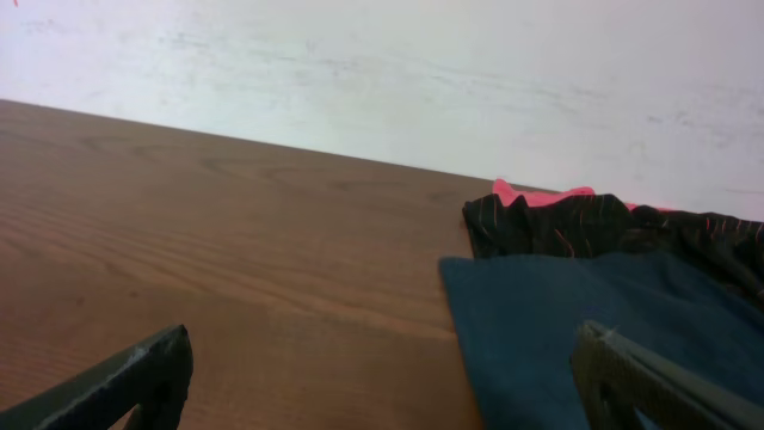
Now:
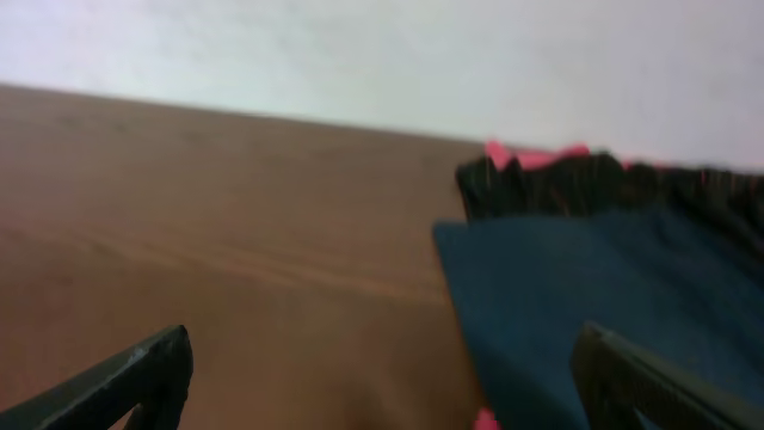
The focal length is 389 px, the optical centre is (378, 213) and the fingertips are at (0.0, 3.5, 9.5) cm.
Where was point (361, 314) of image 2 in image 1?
[365, 346]
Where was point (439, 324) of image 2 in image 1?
[444, 360]
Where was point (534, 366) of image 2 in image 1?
[539, 407]
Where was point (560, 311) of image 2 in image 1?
[565, 352]
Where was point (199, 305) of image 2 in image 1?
[208, 328]
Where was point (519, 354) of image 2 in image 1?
[524, 394]
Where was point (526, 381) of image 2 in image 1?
[531, 422]
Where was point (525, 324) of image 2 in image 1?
[530, 363]
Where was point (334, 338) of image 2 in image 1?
[339, 369]
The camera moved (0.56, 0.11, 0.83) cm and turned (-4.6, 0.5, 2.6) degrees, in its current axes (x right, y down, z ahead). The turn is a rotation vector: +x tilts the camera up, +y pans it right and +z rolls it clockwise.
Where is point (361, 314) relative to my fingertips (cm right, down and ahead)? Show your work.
Match in image 1: (365, 346)
Lens distortion: small
Corrected for the turn = (365, 346) rotated by (4.6, -0.5, -2.6) degrees = (367, 313)
Disparity in x = 367 - 361 = 6 px, too small to triangulate
Depth ≈ 30.2 cm
Right of the camera = (x - centre x) * depth / focal length = (361 - 378) * 30.2 / 389 = -1.3 cm
Down from the camera = (y - centre y) * depth / focal length = (314 - 213) * 30.2 / 389 = 7.8 cm
From the fingertips = (right, down, depth) - fingertips = (-1.3, 7.8, 30.2) - (0.0, 3.5, 9.5) = (-1.3, 4.3, 20.7) cm
Would closing now pinch that exact spot? no
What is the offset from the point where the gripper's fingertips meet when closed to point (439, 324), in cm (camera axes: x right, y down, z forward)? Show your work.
Match in image 1: (444, 360)
Lens distortion: small
Corrected for the turn = (444, 360) rotated by (4.6, -0.5, -2.6) degrees = (445, 322)
Disparity in x = 445 - 439 = 6 px, too small to triangulate
Depth ≈ 30.0 cm
Right of the camera = (x - centre x) * depth / focal length = (439 - 378) * 30.0 / 389 = 4.7 cm
Down from the camera = (y - centre y) * depth / focal length = (324 - 213) * 30.0 / 389 = 8.6 cm
From the fingertips = (right, down, depth) - fingertips = (4.7, 8.6, 30.0) - (0.0, 3.5, 9.5) = (4.7, 5.1, 20.5) cm
Would closing now pinch that exact spot? no
